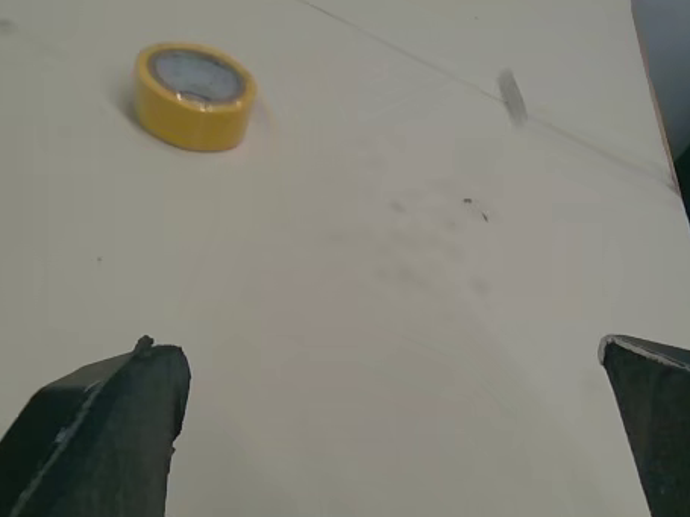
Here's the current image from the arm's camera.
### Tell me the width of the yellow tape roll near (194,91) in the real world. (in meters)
0.043 m

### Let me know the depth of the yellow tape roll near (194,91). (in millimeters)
234 mm

